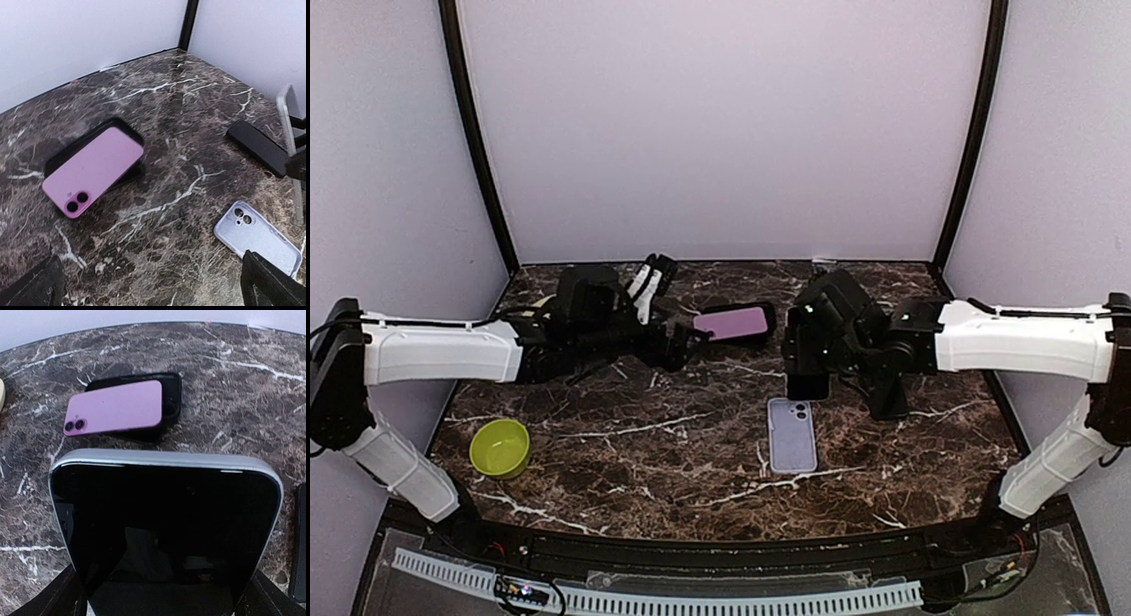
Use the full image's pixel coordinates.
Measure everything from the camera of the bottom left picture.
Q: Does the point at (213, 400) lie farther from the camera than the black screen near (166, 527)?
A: Yes
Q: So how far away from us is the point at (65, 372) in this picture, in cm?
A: 39.6 cm
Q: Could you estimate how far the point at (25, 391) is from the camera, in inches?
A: 15.9 in
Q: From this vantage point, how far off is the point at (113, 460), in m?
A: 0.063 m
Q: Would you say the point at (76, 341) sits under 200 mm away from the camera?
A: No
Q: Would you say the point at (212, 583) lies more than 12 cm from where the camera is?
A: No
